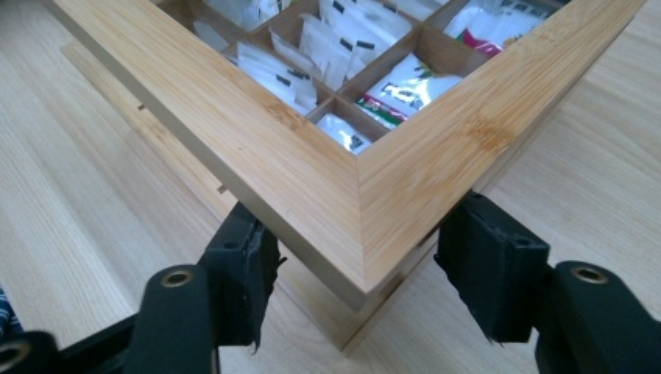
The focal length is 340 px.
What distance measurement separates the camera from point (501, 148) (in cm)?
8.5

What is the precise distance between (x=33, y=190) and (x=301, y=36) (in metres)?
0.217

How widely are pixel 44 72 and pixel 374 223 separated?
36.2cm

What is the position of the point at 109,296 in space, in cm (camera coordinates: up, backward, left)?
(-6.5, -19.9, 13.0)

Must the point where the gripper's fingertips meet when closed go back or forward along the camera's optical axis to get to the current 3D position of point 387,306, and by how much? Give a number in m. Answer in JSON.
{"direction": "forward", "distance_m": 0.074}

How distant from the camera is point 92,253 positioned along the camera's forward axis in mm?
213

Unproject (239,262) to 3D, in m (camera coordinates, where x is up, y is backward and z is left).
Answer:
(-0.015, -0.068, 0.018)

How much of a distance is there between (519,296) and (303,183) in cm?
5.2

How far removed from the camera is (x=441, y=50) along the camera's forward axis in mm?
181

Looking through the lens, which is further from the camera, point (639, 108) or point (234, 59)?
point (639, 108)

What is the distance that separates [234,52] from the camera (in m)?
0.186

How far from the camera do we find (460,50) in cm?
17.5

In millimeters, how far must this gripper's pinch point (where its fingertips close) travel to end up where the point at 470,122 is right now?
43

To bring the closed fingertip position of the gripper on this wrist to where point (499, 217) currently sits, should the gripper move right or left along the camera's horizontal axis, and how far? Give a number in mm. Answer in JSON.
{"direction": "right", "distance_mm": 30}

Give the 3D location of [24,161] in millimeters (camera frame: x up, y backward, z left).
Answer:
(19, -251, 228)

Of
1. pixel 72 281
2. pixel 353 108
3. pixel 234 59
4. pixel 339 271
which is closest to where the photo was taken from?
pixel 339 271

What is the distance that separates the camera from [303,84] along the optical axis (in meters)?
0.168

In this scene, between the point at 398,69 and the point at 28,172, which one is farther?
the point at 28,172

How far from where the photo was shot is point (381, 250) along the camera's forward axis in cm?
6.8

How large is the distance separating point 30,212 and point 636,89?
441mm

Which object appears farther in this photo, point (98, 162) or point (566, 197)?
point (98, 162)

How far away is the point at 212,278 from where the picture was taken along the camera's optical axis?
0.226ft

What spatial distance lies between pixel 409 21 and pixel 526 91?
11.1cm

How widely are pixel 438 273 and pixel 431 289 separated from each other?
0.010m

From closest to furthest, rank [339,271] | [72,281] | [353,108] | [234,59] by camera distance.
[339,271] < [353,108] < [234,59] < [72,281]

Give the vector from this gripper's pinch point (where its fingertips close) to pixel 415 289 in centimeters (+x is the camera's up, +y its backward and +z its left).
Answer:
(-5.1, -7.8, -3.9)

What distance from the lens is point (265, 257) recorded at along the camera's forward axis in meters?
0.080
